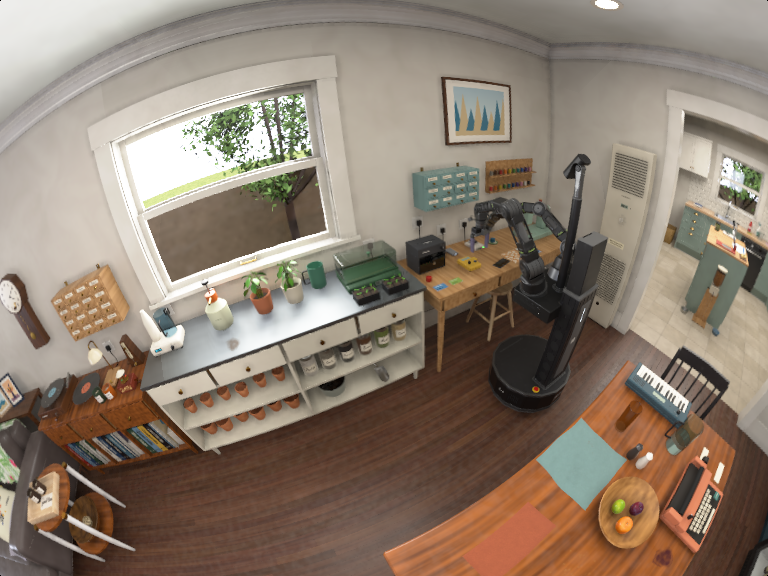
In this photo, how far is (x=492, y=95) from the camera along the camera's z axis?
175.6 cm

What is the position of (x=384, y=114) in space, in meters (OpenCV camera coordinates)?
(0.003, -1.060, 1.548)

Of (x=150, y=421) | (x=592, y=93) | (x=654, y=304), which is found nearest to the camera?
(x=150, y=421)

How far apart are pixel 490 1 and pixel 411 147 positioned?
1.15 metres

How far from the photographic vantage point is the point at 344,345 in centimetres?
168.9

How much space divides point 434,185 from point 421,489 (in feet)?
6.16

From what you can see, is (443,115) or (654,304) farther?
(654,304)

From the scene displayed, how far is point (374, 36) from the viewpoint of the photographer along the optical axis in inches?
49.56

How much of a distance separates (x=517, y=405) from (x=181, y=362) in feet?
6.71

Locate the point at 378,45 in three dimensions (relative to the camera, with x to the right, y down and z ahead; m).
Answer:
(-0.033, -1.448, 1.299)

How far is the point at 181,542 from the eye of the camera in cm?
98.1

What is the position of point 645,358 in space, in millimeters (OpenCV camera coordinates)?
(2388, 644, 1816)

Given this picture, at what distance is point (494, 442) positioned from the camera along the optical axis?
62.14 inches

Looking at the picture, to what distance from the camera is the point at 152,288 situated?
53.21 inches

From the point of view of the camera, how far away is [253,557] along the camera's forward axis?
3.303 ft

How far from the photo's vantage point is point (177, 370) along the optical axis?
1.19m

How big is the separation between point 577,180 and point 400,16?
1.42 meters

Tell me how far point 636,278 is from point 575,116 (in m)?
1.55

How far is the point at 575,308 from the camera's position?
1.23 m

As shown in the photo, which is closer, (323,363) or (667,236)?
(323,363)

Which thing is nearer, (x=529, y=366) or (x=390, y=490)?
(x=390, y=490)

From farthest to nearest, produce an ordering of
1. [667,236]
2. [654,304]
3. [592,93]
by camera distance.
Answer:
[667,236]
[654,304]
[592,93]

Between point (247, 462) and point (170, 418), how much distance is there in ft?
2.02
